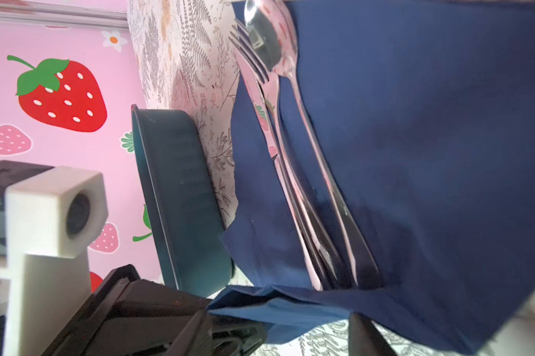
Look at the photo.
- The gripper needs to line up with the utensils @ [309, 213]; what side-to-side move does that take?
- right by 19mm
- Is the utensils @ [309, 213] beyond where the jaws end up after a 200mm advance along their pointing direction?
- nope
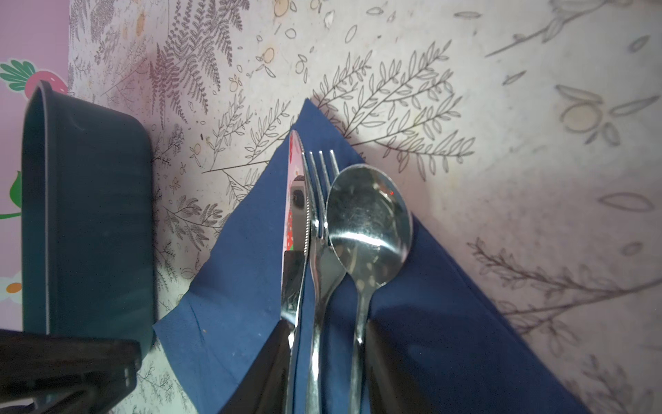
- The gripper needs to line up with the teal tray @ [90, 215]; what side-to-side move does that take?
- left by 173mm
- Is the teal tray @ [90, 215] beyond where the jaws end up after a 40mm advance along their pointing direction?
- yep
